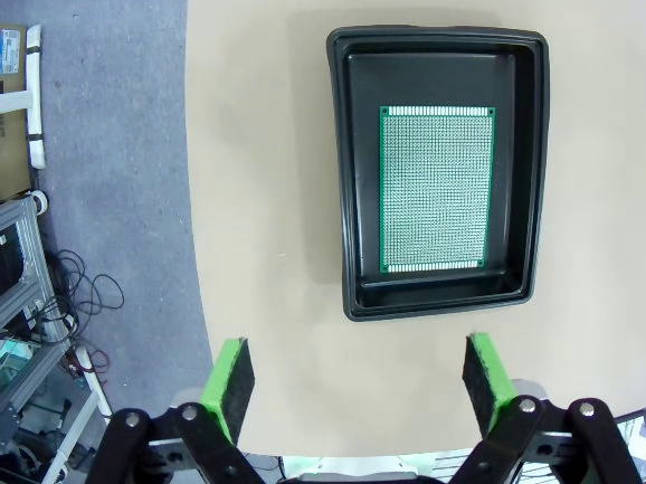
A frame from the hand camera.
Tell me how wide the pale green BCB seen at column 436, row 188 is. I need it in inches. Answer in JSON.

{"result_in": 3.1}

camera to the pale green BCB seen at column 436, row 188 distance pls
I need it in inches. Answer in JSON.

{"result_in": 10.8}

